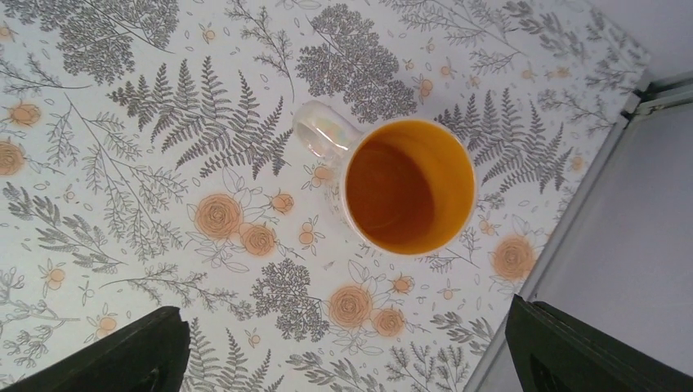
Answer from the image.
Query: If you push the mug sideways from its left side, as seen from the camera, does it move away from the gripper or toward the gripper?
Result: Away from the gripper
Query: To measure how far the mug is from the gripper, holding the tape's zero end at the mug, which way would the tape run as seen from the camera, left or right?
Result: Left
